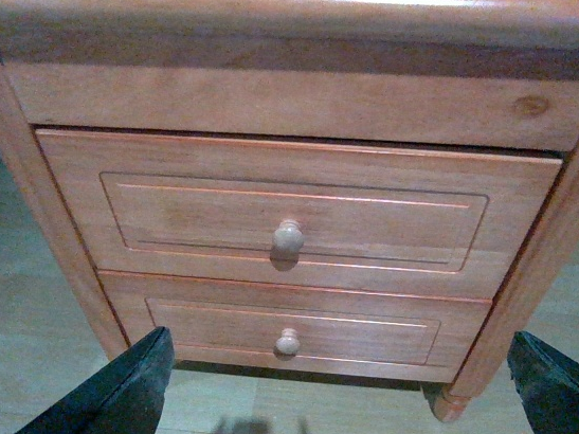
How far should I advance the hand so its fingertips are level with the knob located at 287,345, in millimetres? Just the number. 268
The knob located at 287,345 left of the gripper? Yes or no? yes
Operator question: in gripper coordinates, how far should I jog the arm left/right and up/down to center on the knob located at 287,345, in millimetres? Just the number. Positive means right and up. (-24, -240)
